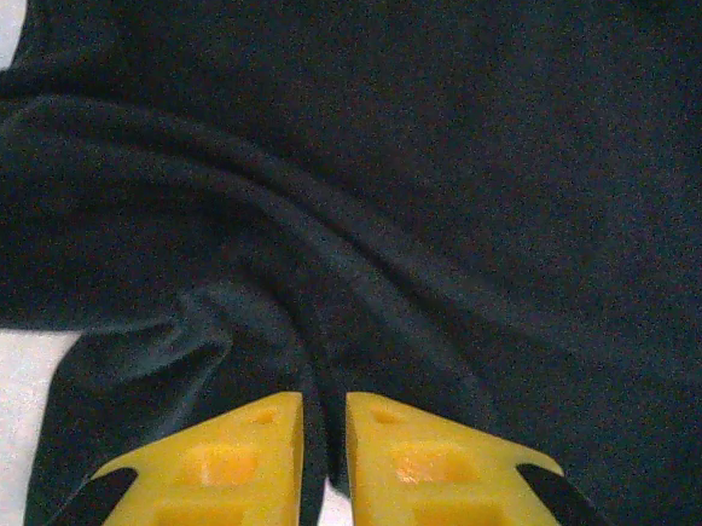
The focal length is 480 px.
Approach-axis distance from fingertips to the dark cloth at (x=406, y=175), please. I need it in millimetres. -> Along the gripper's pointing direction, the dark cloth at (x=406, y=175) lies ahead of the fingertips by 112 mm.
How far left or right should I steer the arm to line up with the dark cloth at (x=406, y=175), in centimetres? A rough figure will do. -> The side offset from the fingertips to the dark cloth at (x=406, y=175) works out to 3 cm right.
